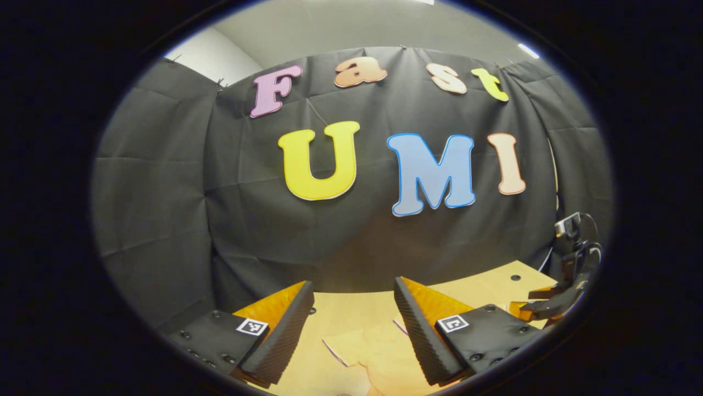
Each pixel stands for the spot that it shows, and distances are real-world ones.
The vector from the spot at pixel [249, 100] to the spot at pixel [464, 171] has a length of 114.6 cm.
The vector from the spot at pixel [475, 186] to the spot at pixel [414, 148] has a length of 32.2 cm.
Between the spot at pixel [344, 176] and the spot at pixel [305, 84], the distance is 58.5 cm.
The estimated depth of the spot at pixel [344, 176] from the camera is 66.6 cm.
